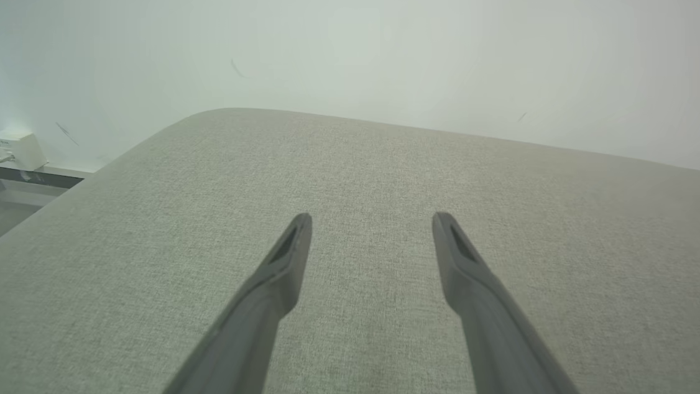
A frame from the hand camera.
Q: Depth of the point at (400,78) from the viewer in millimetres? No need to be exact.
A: 589mm
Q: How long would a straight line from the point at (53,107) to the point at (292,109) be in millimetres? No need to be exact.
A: 565mm
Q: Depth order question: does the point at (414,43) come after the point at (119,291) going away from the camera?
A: Yes
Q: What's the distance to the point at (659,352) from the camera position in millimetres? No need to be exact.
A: 168mm
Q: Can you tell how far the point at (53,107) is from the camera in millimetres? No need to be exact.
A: 703mm
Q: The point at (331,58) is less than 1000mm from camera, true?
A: Yes
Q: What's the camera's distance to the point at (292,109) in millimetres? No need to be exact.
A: 647mm
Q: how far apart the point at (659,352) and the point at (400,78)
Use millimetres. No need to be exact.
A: 546mm
